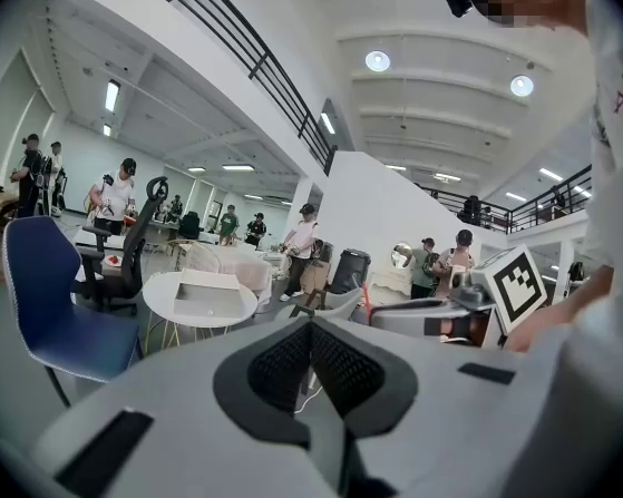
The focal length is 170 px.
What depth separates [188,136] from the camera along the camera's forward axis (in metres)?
2.961

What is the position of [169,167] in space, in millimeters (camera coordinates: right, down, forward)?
(-4581, -2544, 4082)

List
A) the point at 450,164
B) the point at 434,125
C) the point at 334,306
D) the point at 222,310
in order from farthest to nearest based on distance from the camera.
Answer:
the point at 450,164 → the point at 434,125 → the point at 334,306 → the point at 222,310

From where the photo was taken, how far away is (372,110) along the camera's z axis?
457.6 cm

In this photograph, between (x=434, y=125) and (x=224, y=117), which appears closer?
(x=224, y=117)

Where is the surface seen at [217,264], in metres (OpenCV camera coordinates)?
(-0.749, 0.134, 1.250)

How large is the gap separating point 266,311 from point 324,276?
4.745ft

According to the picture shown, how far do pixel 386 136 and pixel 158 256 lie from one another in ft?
27.239

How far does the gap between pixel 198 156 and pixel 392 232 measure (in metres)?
5.875

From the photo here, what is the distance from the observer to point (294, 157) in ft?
9.452

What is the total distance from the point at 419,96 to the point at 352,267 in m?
5.586

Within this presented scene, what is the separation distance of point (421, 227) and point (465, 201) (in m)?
3.415

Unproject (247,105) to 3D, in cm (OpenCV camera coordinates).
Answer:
(-83.6, -186.9, 167.4)

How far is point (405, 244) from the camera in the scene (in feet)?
11.610

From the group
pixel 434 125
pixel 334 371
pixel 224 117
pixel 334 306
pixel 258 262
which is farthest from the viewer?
pixel 434 125

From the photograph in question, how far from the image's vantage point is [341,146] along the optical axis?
5644 mm

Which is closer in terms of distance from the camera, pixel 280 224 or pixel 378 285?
pixel 378 285

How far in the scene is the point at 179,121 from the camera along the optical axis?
93.16 inches

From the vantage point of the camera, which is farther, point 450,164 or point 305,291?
point 450,164

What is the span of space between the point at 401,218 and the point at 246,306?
3.882 meters

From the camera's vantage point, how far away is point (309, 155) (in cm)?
325.4

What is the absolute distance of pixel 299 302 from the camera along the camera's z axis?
8.862 feet

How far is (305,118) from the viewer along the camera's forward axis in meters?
2.957
